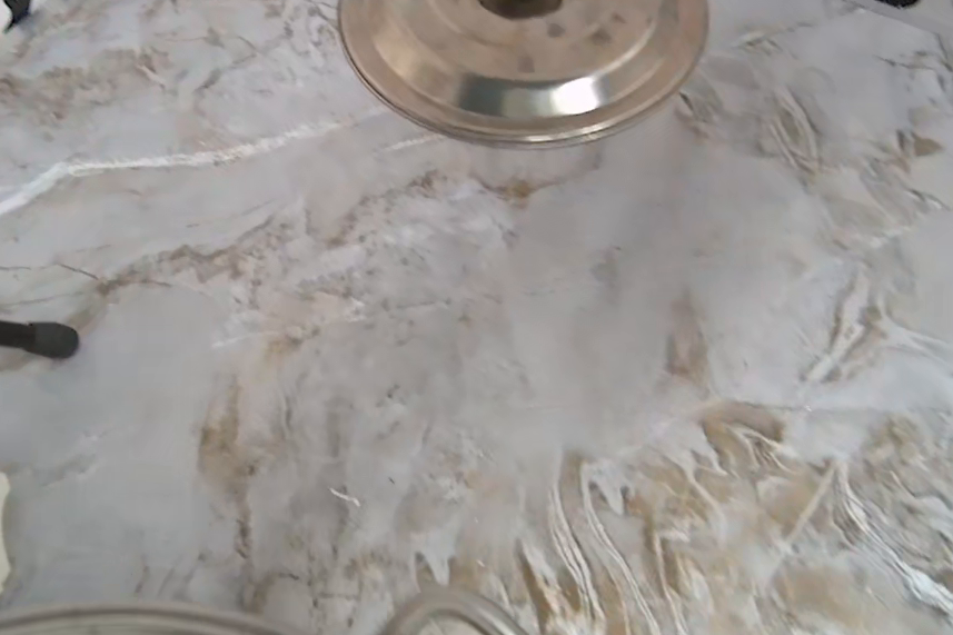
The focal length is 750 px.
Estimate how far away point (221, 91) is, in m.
0.51
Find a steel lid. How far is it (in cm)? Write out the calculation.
Position in the image: (519, 6)
Edge pixels: (340, 16), (706, 16)
Size in the image = 706 − 340 = 366 px
True size ≈ 26.3 cm
Depth = focal length × true size ÷ size in the image = 750 × 26.3 ÷ 366 = 53.9 cm
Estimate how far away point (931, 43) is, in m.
0.53
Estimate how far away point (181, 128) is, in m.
0.49
